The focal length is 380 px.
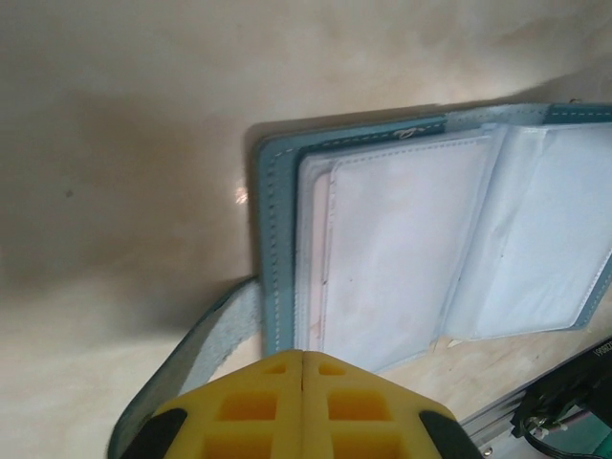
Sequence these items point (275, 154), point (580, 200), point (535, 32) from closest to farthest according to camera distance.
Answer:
point (275, 154), point (535, 32), point (580, 200)

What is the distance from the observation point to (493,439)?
323 mm

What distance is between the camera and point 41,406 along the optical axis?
0.099 metres

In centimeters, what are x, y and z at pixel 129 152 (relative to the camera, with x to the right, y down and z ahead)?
(-3.5, -1.7, 7.7)

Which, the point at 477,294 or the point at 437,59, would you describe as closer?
the point at 437,59

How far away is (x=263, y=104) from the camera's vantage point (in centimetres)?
8.5

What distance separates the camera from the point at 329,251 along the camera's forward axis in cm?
10.4

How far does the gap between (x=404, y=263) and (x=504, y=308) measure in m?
0.066

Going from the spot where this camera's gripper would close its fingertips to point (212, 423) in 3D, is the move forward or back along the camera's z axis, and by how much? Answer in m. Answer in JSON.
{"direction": "back", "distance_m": 0.033}

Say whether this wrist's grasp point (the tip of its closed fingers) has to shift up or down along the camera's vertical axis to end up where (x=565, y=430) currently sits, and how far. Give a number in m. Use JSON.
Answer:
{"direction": "down", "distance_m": 0.178}

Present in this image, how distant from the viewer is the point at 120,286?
0.301ft

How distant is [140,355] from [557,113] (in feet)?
0.485

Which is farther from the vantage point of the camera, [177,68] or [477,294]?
[477,294]

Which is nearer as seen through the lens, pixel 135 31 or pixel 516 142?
pixel 135 31

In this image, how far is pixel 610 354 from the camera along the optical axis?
32.8cm

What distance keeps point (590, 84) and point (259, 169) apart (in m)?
0.130

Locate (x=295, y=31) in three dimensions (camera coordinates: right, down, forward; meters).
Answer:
(-0.001, -0.043, 0.080)

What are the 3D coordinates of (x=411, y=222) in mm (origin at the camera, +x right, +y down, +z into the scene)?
(34, -3, 113)

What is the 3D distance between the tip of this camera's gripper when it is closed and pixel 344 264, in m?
0.032

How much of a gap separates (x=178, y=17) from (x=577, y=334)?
33.7 cm

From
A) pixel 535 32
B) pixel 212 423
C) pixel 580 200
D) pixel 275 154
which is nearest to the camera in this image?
pixel 212 423

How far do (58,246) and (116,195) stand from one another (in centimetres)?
1.7

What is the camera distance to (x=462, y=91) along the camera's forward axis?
10.9 centimetres

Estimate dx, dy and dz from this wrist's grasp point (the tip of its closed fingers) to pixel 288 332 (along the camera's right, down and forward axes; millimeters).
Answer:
(-4, -3, 25)

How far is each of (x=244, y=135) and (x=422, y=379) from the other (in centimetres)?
16.8

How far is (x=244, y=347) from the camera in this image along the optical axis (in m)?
0.121

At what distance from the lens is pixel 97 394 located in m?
0.105
